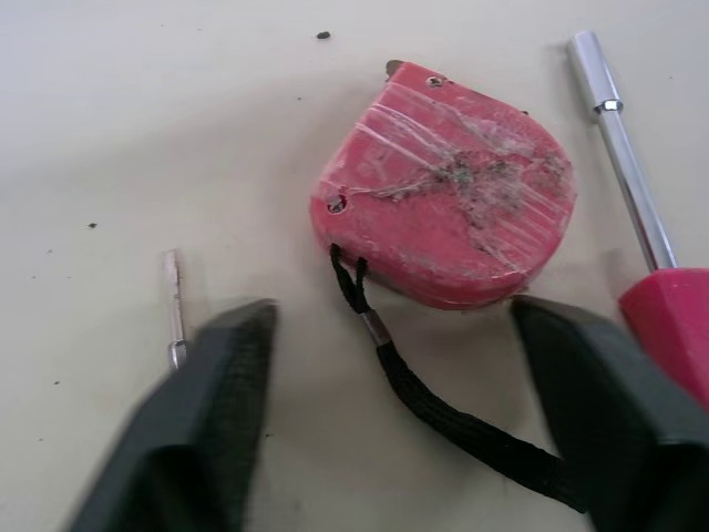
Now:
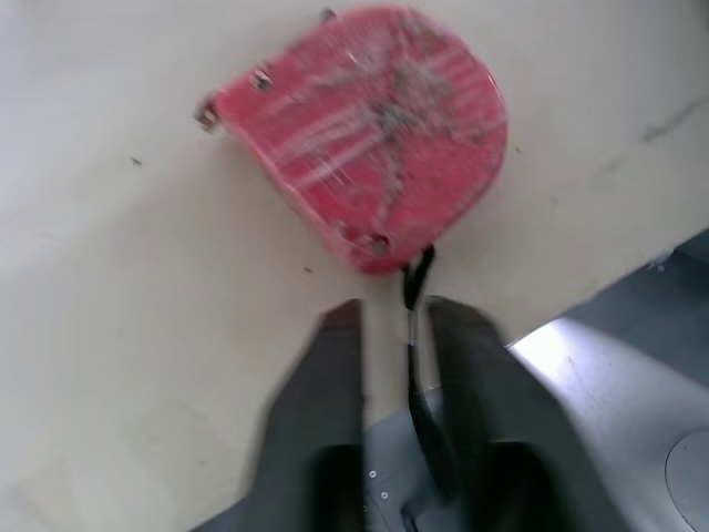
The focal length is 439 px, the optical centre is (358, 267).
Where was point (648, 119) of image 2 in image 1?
out of view
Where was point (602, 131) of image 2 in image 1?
out of view
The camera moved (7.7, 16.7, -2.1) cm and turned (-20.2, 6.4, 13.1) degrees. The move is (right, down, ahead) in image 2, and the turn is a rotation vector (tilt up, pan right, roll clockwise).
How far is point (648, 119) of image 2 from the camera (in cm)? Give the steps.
Match in image 1: out of view, so can't triangulate
Depth ≈ 11.8 cm
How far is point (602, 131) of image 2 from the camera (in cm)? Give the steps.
Match in image 1: out of view, so can't triangulate
Depth ≈ 11.7 cm
